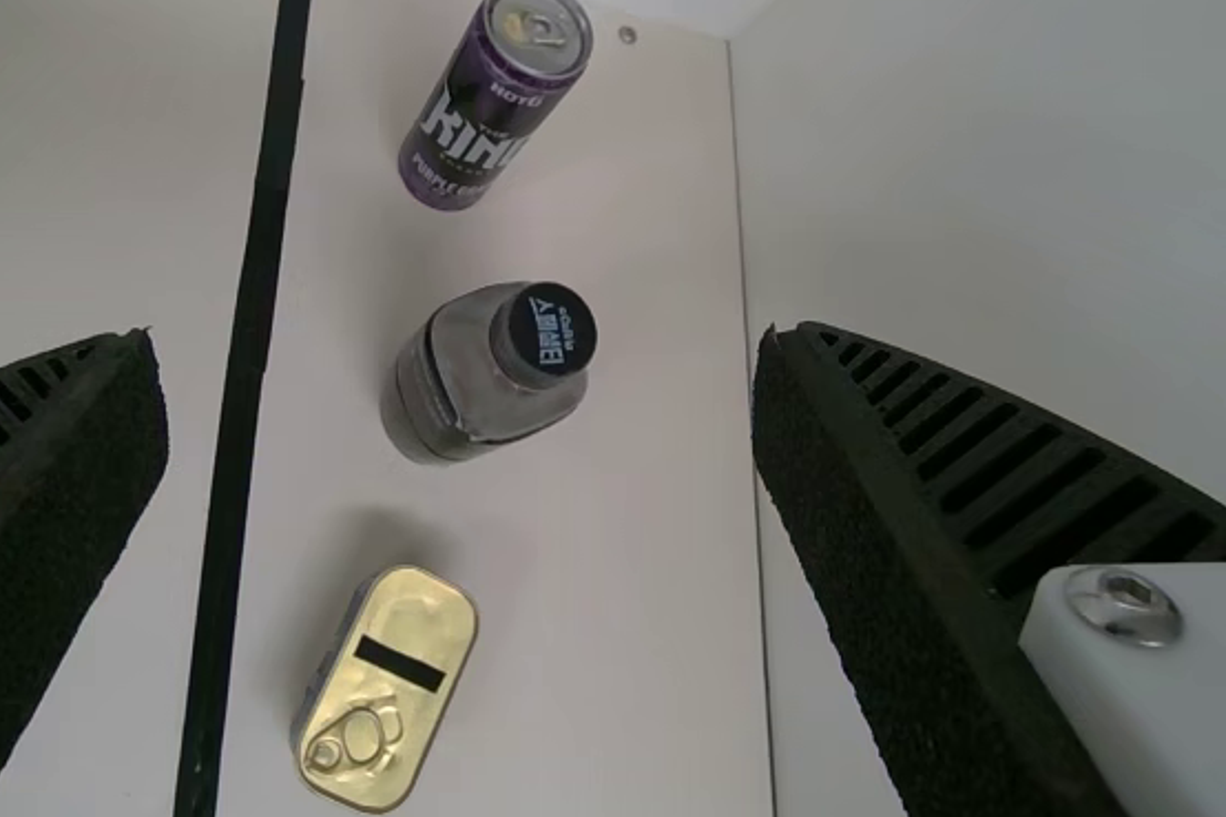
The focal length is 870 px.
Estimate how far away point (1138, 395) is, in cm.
33.7
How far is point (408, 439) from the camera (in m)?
0.451
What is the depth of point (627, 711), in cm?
47.1
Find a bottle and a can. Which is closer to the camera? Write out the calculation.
Bottle: pixel (492, 373), depth ≈ 34.9 cm
Can: pixel (527, 43), depth ≈ 39.5 cm
Depths: 34.9 < 39.5
Answer: bottle
